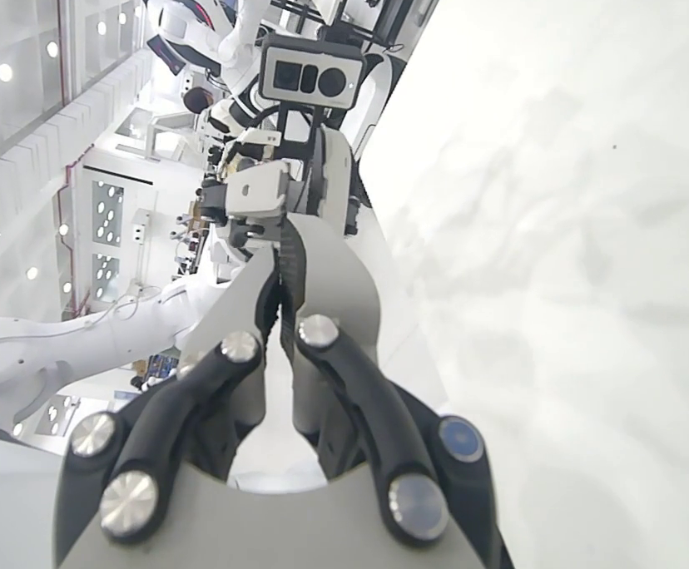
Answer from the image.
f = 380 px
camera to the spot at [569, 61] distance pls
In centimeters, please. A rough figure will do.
The depth is 25 cm.
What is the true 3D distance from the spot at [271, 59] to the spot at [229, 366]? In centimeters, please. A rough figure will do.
Approximately 21 cm.
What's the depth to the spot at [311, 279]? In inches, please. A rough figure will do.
Roughly 4 in from the viewpoint.
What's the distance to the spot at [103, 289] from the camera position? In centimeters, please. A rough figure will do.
Roughly 477 cm from the viewpoint.
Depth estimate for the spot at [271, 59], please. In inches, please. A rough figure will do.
Depth: 8 in.
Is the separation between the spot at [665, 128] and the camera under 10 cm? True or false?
False
